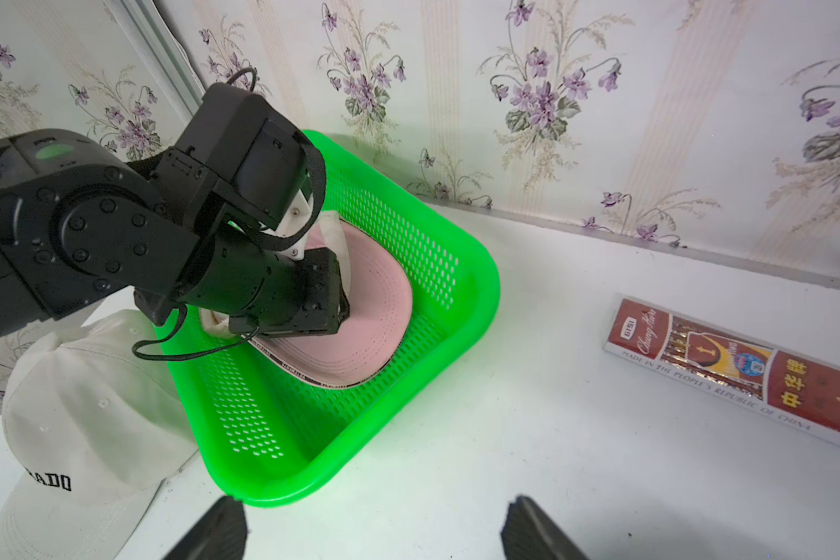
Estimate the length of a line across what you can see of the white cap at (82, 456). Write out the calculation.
Physical span ≈ 15.6 cm
Edges: (5, 397), (148, 507)
Span in pixels = √((148 - 5)² + (507 - 397)²) = 180 px
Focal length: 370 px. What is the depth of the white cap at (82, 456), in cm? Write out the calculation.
Depth = focal length · physical span / span in pixels = 370 · 15.6 / 180 = 32.1 cm
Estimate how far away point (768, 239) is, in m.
0.350
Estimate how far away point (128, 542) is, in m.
0.355
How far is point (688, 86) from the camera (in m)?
0.304
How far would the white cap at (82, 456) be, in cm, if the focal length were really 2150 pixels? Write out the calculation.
Depth = focal length · physical span / span in pixels = 2150 · 15.6 / 180 = 186.3 cm
